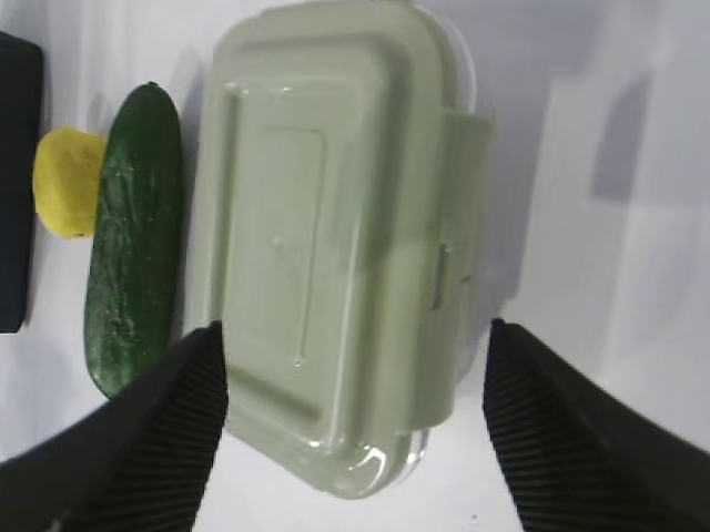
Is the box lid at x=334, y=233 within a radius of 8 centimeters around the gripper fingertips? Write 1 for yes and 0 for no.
1
